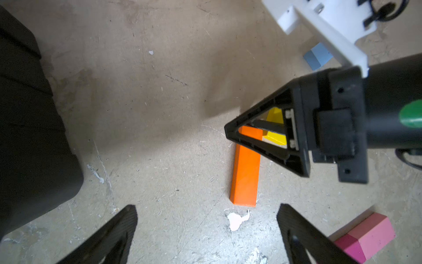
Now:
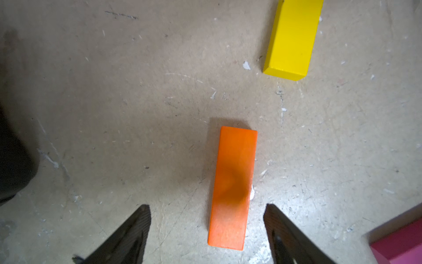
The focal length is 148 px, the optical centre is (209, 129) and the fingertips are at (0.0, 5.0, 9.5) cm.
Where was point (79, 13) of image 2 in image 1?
[146, 72]
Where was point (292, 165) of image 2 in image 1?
[273, 198]
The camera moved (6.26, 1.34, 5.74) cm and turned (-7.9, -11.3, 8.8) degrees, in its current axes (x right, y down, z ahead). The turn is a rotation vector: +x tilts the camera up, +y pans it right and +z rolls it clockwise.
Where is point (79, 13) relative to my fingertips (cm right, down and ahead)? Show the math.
In image 1: (146, 72)
Lens distortion: small
With the camera's turn undone = (146, 72) rotated by (7.9, 11.3, -8.8) degrees = (166, 60)
Disparity in x = 166 - 79 = 87 px
Pixels from centre = 166 - 209 = -43 px
Depth = (focal length * move right - pixels from centre * move ahead) / disparity = (148 * 6.26 - (-43) * 5.74) / 87 = (926.48 - (-246.82)) / 87 = 1173.3 / 87 = 13.5 cm
Right of the camera: about -11.9 cm
Down from the camera: about -10.0 cm
From the fingertips = (right, down, depth) - fingertips = (-11.9, -10.0, 13.5) - (0.0, 5.0, 9.5) = (-11.9, -15.0, 4.0) cm
Between the fingers? no
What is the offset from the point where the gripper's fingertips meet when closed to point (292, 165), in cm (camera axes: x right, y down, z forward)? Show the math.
In image 1: (273, 198)
Lens distortion: small
With the camera's turn undone = (273, 198) rotated by (7.9, 11.3, -8.8) degrees = (316, 168)
Disparity in x = 316 - 292 = 24 px
Pixels from centre = 316 - 209 = 107 px
Depth = (focal length * move right - pixels from centre * move ahead) / disparity = (148 * 6.26 - 107 * 5.74) / 24 = (926.48 - 614.18) / 24 = 312.3 / 24 = 13.0 cm
Right of the camera: about 7.3 cm
Down from the camera: about 2.9 cm
From the fingertips = (right, down, depth) - fingertips = (7.3, 2.9, 13.0) - (0.0, 5.0, 9.5) = (7.3, -2.1, 3.5) cm
Between the fingers? no
